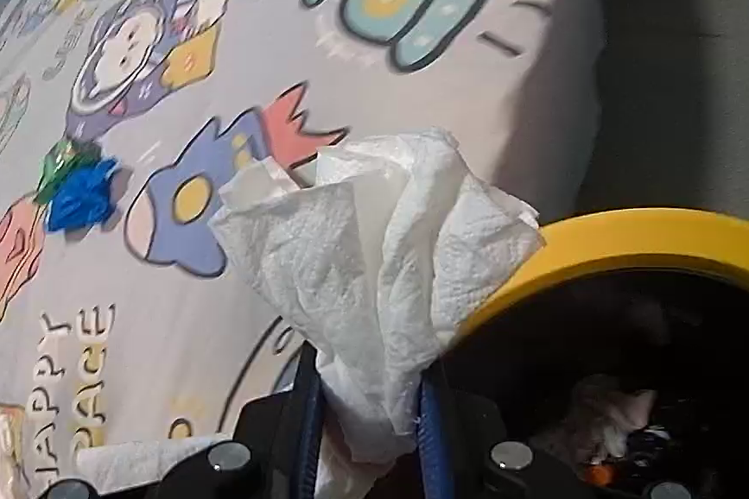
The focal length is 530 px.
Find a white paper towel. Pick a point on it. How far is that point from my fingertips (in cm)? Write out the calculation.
Where the fingertips would meet: pixel (374, 366), depth ~ 12.9 cm
White paper towel: pixel (380, 254), depth ~ 10.1 cm
Forward = object depth - fingertip depth = 10.1 - 12.9 = -2.8 cm
Right of the fingertips ~ 0.1 cm
Down from the fingertips ~ -3.0 cm
Total distance = sqrt(forward**2 + right**2 + down**2) = sqrt((-2.8)**2 + 0.1**2 + (-3.0)**2) = 4.1 cm
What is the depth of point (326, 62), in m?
0.397
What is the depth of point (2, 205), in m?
0.568
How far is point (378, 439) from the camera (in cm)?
10.7
